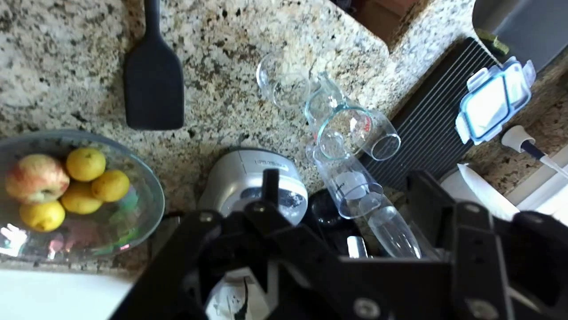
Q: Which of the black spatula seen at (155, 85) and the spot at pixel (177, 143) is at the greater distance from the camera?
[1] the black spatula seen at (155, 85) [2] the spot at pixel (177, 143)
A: [2] the spot at pixel (177, 143)
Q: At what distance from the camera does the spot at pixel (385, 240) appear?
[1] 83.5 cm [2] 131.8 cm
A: [1] 83.5 cm
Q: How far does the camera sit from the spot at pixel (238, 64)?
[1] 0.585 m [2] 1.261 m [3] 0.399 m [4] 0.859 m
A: [1] 0.585 m
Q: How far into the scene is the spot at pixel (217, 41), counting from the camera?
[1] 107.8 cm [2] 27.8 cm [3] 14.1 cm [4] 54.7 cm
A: [4] 54.7 cm
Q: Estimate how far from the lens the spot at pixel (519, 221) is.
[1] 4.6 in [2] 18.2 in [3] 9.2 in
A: [1] 4.6 in
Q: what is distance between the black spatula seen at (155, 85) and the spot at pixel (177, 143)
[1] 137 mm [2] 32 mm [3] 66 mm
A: [1] 137 mm
